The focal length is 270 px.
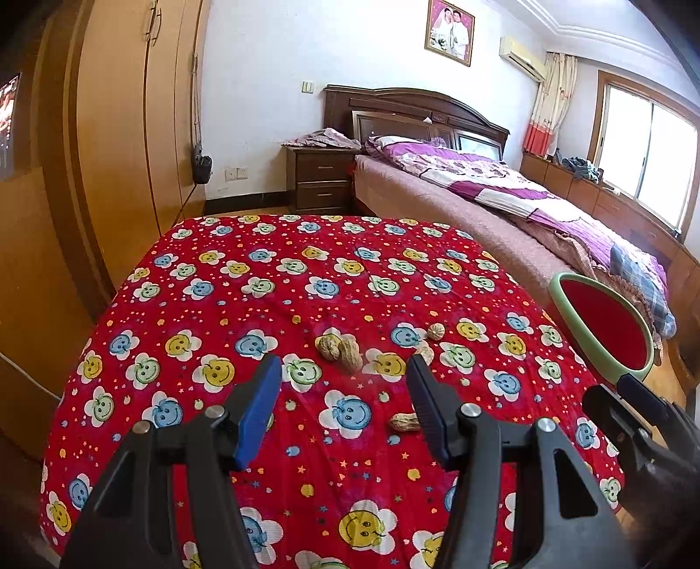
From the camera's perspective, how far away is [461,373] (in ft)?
0.707

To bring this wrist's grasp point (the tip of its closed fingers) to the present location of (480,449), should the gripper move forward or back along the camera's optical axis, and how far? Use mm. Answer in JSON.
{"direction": "back", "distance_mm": 74}

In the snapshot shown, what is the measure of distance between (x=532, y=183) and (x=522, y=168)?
107.0 cm

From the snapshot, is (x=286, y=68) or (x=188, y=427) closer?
(x=188, y=427)

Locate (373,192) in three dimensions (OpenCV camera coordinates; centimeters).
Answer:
(15.6, -57.1, 151.1)

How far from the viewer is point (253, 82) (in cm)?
136.1

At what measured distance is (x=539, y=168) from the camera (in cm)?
240.6

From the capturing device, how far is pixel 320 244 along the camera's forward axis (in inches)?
15.24

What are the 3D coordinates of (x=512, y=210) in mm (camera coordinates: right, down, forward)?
(683, -327, 923)

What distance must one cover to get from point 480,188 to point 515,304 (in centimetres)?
100.9

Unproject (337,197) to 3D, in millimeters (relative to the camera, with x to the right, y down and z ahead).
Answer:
(-67, -634, 1771)

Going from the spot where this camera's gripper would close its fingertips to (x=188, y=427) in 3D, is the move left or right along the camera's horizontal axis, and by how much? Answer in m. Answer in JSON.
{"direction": "left", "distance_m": 0.047}

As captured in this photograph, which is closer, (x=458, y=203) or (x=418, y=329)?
(x=418, y=329)

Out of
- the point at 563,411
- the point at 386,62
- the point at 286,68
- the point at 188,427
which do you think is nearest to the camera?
the point at 188,427

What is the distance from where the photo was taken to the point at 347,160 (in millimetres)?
1649

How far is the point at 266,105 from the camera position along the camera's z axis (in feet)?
4.925

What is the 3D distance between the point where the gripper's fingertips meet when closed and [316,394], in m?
0.080

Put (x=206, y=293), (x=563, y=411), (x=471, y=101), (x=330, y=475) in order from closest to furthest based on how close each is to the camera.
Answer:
(x=330, y=475)
(x=563, y=411)
(x=206, y=293)
(x=471, y=101)

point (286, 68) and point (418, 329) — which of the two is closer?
point (418, 329)

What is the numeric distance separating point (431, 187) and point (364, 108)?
3.515 feet

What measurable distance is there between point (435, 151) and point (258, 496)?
2.026 m

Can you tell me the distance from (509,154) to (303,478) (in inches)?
138.60

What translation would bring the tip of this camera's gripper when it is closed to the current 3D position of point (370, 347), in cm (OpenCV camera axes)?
(2.2, 1.7, 10.5)

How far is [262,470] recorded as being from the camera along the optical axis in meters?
0.139

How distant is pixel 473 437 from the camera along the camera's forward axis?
0.063 m

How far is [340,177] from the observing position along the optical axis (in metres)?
1.703

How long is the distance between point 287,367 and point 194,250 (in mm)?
253
